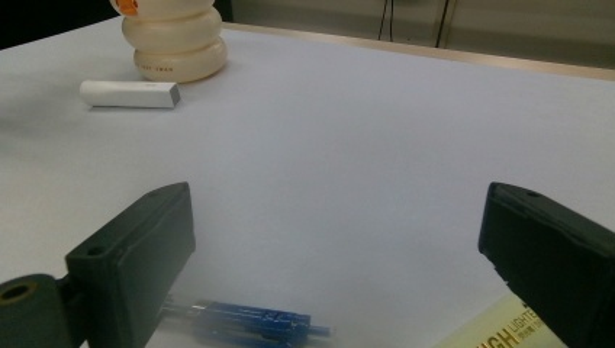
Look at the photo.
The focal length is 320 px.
* **range to the point at (242, 334):** 13 centimeters
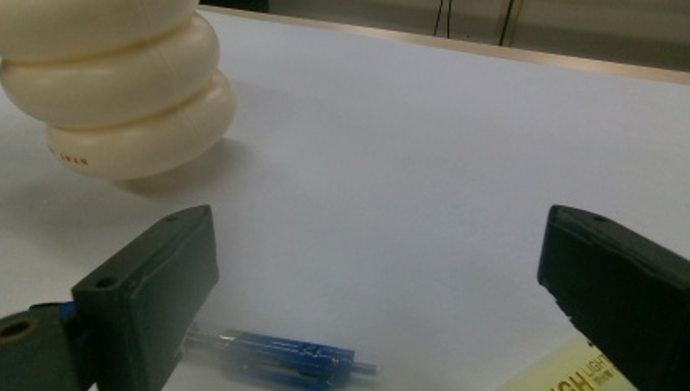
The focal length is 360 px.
* **range to the point at (306, 305):** 16 centimeters
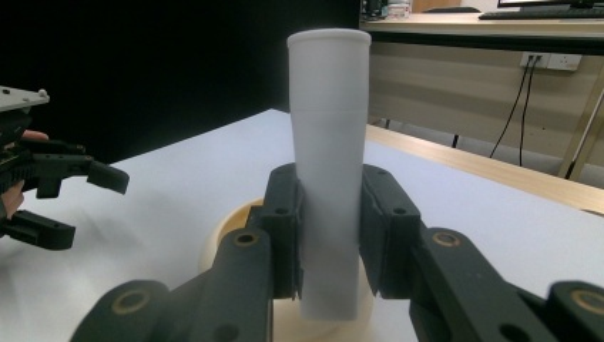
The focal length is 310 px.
* **range to the point at (73, 275):** 29 centimeters
